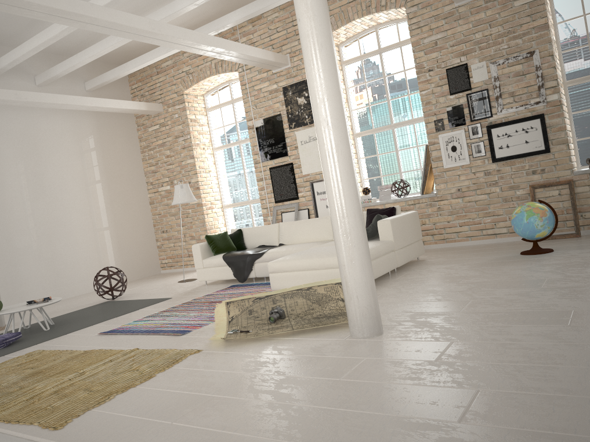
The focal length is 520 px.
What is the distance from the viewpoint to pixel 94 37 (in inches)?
367

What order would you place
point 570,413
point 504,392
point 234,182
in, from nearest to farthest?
point 570,413 < point 504,392 < point 234,182

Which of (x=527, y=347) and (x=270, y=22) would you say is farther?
(x=270, y=22)

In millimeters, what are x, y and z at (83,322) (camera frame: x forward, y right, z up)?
(6230, -2647, -1290)

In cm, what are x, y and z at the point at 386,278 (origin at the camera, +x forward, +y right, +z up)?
(624, 105, -68)

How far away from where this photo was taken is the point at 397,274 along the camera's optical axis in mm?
6418

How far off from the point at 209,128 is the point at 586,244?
7.28 metres

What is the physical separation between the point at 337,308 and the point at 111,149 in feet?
24.6

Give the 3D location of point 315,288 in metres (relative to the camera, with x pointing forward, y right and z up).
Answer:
(5.19, 0.19, -0.67)

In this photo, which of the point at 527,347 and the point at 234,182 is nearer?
the point at 527,347

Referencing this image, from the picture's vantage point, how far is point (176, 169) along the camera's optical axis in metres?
10.9

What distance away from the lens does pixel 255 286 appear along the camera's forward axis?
719 cm

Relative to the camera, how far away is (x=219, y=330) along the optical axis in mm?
4764

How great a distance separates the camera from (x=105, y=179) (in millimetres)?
10416

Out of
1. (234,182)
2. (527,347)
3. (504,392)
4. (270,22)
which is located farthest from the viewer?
(234,182)

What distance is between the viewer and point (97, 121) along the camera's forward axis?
10400 mm

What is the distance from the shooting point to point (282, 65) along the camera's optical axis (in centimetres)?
916

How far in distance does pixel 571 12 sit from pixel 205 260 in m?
6.29

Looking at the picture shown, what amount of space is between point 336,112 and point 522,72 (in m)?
4.81

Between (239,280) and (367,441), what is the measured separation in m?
5.52

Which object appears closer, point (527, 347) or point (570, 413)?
point (570, 413)

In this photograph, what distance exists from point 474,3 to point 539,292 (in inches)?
192

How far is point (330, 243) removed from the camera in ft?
23.3
